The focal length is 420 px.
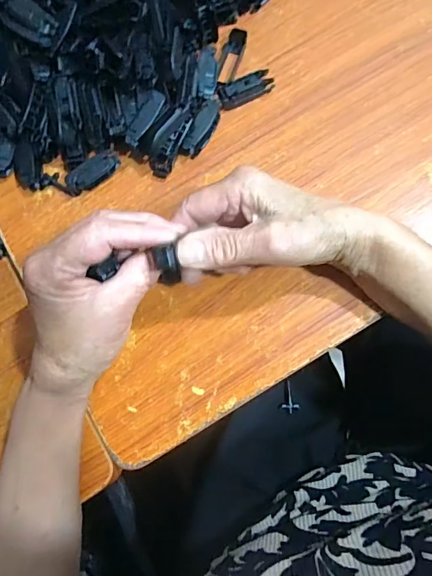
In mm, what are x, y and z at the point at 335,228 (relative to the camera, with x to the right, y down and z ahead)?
(75, -38, 268)

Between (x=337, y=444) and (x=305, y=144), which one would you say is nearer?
(x=305, y=144)

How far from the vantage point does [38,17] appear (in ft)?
1.162

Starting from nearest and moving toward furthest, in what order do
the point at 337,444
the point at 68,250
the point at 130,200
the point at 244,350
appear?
the point at 68,250, the point at 244,350, the point at 130,200, the point at 337,444

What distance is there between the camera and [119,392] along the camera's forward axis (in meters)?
0.330

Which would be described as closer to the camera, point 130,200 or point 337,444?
point 130,200

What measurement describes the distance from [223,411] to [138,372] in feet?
0.240

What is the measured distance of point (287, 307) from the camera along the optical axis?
1.093ft

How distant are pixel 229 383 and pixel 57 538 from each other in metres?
0.155

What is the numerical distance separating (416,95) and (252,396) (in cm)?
28.7

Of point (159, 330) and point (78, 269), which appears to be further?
point (159, 330)

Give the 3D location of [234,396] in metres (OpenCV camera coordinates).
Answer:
(0.014, 0.083, 0.322)

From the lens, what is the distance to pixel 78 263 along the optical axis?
25.1 cm

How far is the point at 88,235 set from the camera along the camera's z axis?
0.245 m

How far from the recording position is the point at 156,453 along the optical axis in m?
0.320

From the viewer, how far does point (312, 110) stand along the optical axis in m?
0.365

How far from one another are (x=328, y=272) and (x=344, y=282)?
0.048 ft

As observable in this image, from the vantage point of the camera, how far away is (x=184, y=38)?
1.184 feet

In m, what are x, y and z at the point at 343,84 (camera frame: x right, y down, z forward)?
(0.110, -0.176, 0.367)

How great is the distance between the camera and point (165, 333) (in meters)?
0.337

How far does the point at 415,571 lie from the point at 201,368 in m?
0.179

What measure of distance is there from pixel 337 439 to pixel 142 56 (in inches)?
15.54

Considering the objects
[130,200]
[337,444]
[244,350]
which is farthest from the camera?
[337,444]
